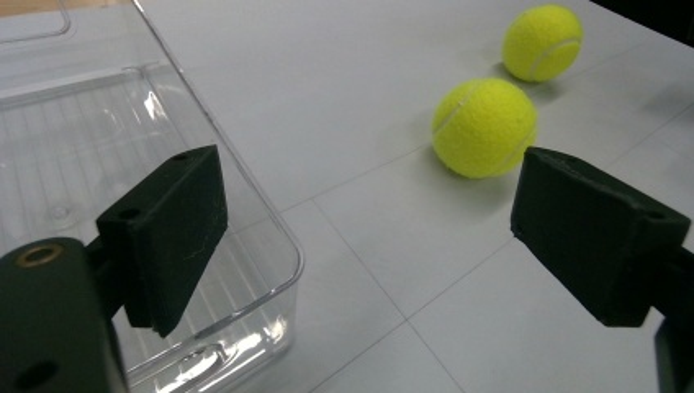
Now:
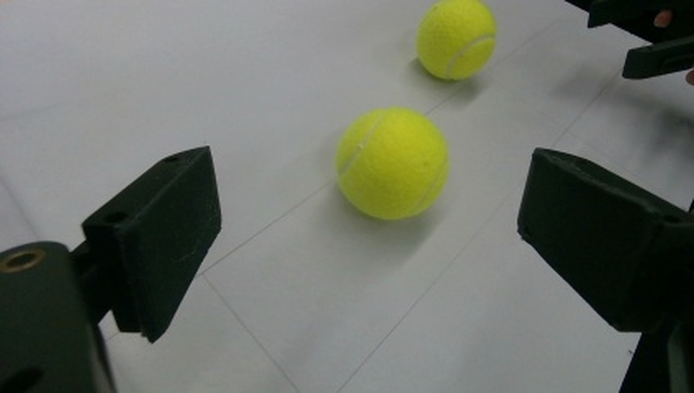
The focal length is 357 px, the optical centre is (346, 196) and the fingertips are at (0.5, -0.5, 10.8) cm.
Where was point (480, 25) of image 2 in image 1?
[567, 29]
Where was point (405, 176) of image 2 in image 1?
[499, 129]
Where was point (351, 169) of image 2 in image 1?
[449, 123]
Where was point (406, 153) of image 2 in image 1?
[502, 109]
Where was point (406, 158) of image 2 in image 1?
[502, 113]
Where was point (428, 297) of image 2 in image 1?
[508, 248]
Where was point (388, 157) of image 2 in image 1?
[486, 111]
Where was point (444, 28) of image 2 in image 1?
[532, 30]
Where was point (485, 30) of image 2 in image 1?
[571, 33]
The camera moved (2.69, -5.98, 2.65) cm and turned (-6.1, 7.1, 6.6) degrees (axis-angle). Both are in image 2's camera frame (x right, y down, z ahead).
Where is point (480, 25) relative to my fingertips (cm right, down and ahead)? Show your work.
Match in image 1: (567, 29)
Lens distortion: small
Corrected for the turn = (567, 29) rotated by (6.1, -7.1, -6.6) degrees = (499, -29)
Parallax in y = -29 - 25 = -54 px
Pixels from centre = -29 - 196 = -225 px
Depth = (focal length · move down - pixels from centre · move ahead) / parallax = (357 · (-5.98) - (-225) · 2.65) / (-54) = (-2134.86 - (-596.25)) / (-54) = -1538.61 / (-54) = 28.5 cm
Right of the camera ≈ 10.8 cm
Down from the camera ≈ -13.8 cm
Offset = (right, down, depth) - fingertips = (10.8, -13.8, 28.5) - (0.5, -0.5, 10.8) = (10.3, -13.3, 17.7) cm
Between the fingers? no
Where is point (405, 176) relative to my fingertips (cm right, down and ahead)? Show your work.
Match in image 1: (499, 129)
Lens distortion: small
Corrected for the turn = (499, 129) rotated by (6.1, -7.1, -6.6) degrees = (442, 78)
Parallax in y = 78 - 176 = -98 px
Pixels from centre = 78 - 196 = -118 px
Depth = (focal length · move down - pixels from centre · move ahead) / parallax = (357 · (-5.98) - (-118) · 2.65) / (-98) = (-2134.86 - (-312.7)) / (-98) = -1822.16 / (-98) = 18.6 cm
Right of the camera = (x - centre x) · depth / focal length = (405 - 346) · 18.6 / 357 = 3.1 cm
Down from the camera = (y - centre y) · depth / focal length = (176 - 196) · 18.6 / 357 = -1.0 cm
Offset = (right, down, depth) - fingertips = (3.1, -1.0, 18.6) - (0.5, -0.5, 10.8) = (2.6, -0.5, 7.8) cm
Between the fingers? no
